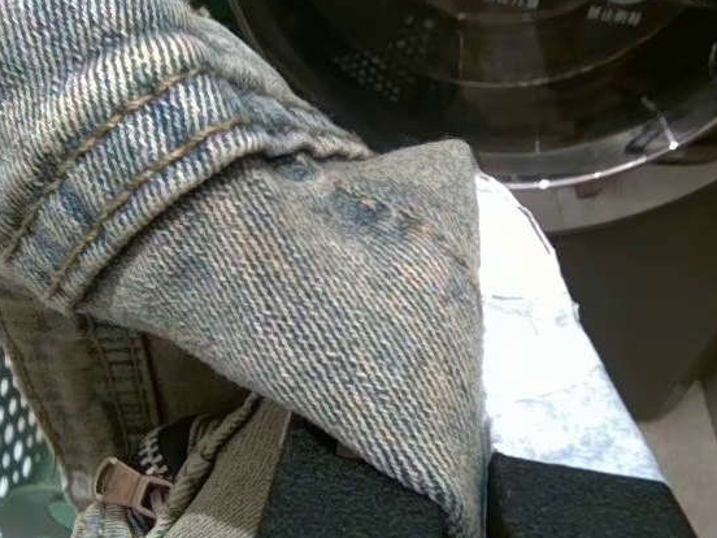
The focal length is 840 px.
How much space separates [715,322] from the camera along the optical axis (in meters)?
0.87

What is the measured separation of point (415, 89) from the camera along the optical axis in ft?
2.15

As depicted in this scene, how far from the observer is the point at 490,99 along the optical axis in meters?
0.66

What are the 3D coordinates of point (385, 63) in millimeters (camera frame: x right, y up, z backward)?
(19, 156, -641)

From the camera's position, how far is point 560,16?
0.60 meters

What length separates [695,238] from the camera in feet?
2.52

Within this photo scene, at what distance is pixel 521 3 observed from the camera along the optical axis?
0.59 m

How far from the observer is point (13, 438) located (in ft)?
2.51

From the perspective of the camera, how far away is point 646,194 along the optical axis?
0.70 meters

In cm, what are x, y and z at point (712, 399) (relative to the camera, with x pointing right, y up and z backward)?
(41.6, -15.3, -101.7)

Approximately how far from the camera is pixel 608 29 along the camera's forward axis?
60.9 centimetres
